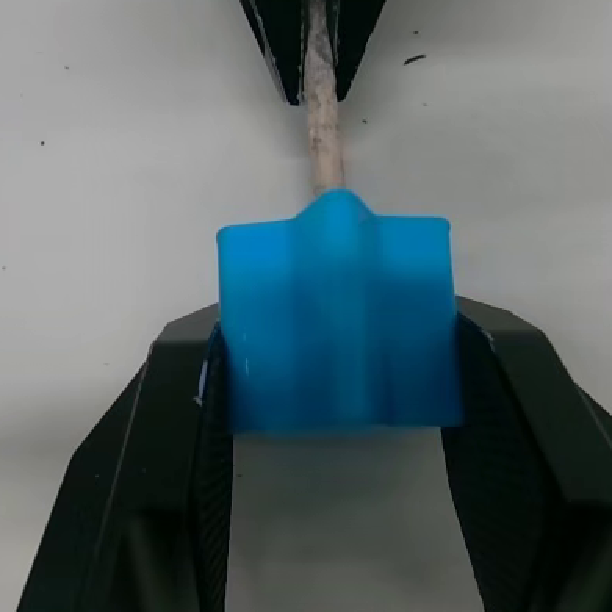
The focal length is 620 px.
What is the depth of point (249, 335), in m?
0.080
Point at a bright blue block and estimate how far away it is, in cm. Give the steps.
Location: (335, 293)
Endpoints: (332, 191), (344, 429)
Size in the image = √((344 - 332)² + (429 - 191)²) = 238 px
True size ≈ 3.0 cm
Distance from the camera = focal length · true size / size in the image = 620 · 3.0 / 238 = 7.8 cm
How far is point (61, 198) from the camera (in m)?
0.104
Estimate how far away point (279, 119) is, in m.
0.106
